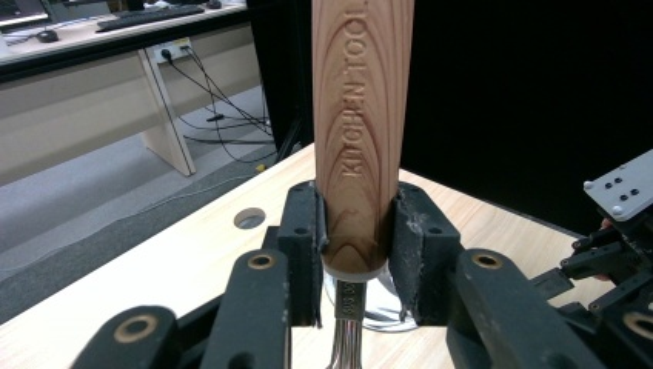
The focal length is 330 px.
Question: From where this photo was taken, how far away is the wooden handle near <362, 125> (centimeters)?
Answer: 8.6 centimeters

Question: how far behind the surface at <384, 192>, depth-wise, is the surface at <636, 286> (centimeters)?
Answer: 15.2 centimeters

Question: Please tell me the depth of the surface at <105, 136> as seen from the camera. Answer in centimeters.
Answer: 142.2 centimeters

